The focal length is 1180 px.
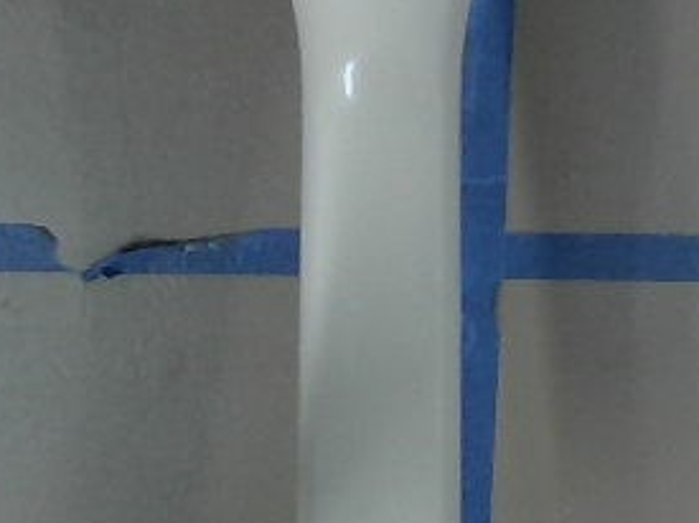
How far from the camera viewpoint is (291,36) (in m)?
0.220

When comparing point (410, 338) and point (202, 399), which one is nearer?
point (410, 338)

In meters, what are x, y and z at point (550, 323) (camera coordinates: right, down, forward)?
(0.040, 0.013, 0.237)

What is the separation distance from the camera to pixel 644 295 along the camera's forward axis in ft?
0.770

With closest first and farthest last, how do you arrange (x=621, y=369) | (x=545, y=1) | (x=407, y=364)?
(x=407, y=364) < (x=545, y=1) < (x=621, y=369)

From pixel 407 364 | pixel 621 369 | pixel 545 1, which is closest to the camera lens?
pixel 407 364

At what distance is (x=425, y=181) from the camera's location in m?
0.166

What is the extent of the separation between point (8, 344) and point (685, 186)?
0.454 feet

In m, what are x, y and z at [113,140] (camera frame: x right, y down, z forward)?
(-0.045, -0.023, 0.227)

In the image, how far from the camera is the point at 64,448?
249mm

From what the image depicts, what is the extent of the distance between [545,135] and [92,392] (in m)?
0.105

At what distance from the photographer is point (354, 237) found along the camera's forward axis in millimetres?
165

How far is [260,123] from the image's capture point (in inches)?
8.87

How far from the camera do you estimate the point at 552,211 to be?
0.230 meters

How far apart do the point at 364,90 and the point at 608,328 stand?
9.5 centimetres

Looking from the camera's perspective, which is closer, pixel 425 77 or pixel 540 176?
pixel 425 77

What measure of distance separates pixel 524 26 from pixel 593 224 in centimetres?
4.1

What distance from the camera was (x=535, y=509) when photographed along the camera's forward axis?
9.85 inches

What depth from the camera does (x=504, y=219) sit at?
9.06 inches

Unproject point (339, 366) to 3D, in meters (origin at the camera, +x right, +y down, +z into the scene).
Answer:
(-0.001, 0.015, 0.164)

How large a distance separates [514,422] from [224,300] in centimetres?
6.5

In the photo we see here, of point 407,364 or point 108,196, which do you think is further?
point 108,196

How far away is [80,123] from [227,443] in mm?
73
